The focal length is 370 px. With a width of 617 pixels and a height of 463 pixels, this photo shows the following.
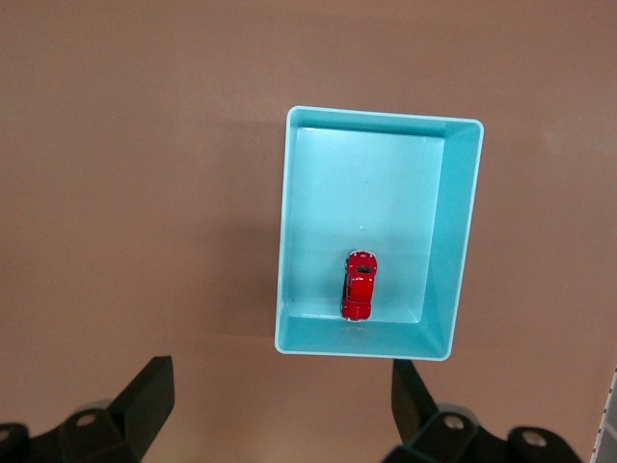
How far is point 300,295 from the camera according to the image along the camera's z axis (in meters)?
0.59

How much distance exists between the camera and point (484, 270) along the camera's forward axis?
0.59m

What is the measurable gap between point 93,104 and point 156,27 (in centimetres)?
14.1

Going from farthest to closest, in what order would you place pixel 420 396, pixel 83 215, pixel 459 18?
pixel 83 215
pixel 459 18
pixel 420 396

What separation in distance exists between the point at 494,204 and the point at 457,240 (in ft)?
0.42

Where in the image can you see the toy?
(359,284)

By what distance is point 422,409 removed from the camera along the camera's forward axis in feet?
0.37

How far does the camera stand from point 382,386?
62.4 centimetres

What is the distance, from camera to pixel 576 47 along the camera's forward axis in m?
0.54

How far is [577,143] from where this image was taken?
559 millimetres

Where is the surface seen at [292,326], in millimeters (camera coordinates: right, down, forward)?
(-28, 142, 566)

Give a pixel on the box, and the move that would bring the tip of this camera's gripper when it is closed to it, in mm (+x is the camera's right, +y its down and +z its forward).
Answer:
(452, 231), offset (207, -61, 351)

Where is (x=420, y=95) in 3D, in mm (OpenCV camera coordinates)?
(160, -199, 541)

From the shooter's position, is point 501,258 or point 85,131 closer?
point 85,131

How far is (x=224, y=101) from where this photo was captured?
535mm

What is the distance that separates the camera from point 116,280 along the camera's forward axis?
579 mm

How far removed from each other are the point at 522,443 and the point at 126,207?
0.58m

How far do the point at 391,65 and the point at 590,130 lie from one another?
318 mm

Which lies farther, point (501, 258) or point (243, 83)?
point (501, 258)
